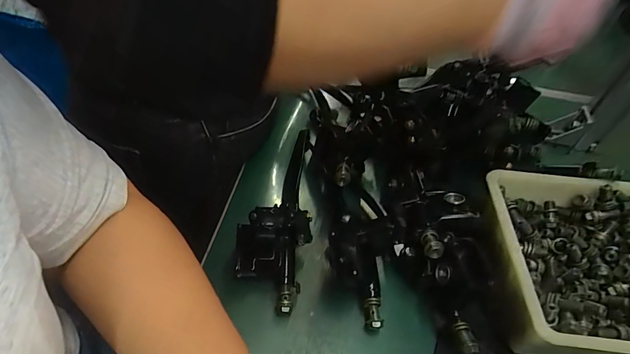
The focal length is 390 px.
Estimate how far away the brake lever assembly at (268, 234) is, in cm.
39.4
